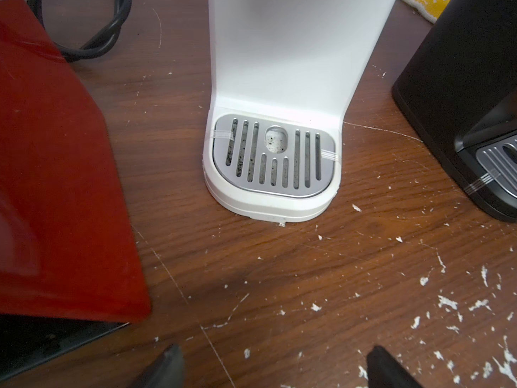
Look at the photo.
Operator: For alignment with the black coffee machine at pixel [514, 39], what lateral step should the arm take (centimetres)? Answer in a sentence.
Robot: The lateral shift required before the jaws line up with the black coffee machine at pixel [514, 39] is 19.6 cm to the right.
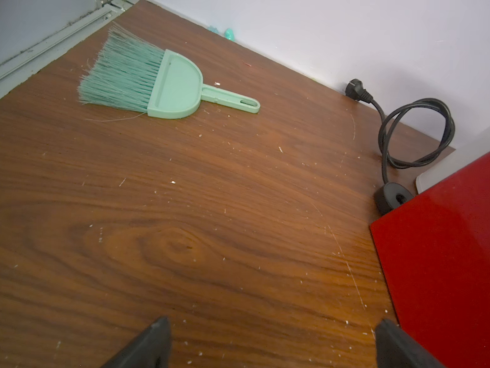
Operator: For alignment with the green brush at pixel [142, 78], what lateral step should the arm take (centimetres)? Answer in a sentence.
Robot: The lateral shift required before the jaws line up with the green brush at pixel [142, 78] is 15.4 cm to the left.
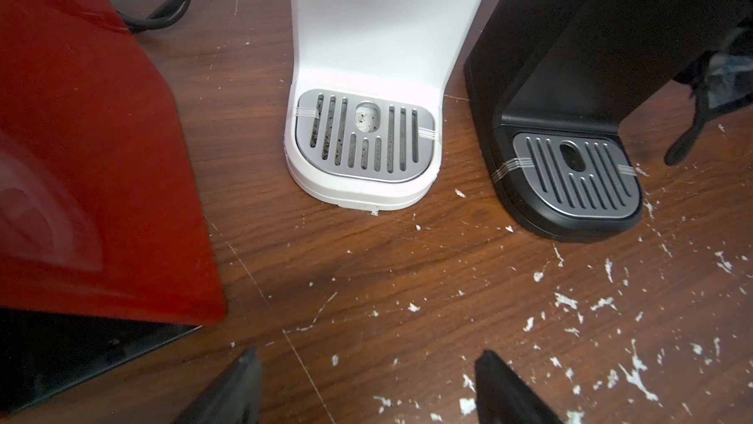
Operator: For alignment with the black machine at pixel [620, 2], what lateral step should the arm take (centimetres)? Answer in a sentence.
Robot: The lateral shift required before the jaws line up with the black machine at pixel [620, 2] is 14.8 cm to the right.
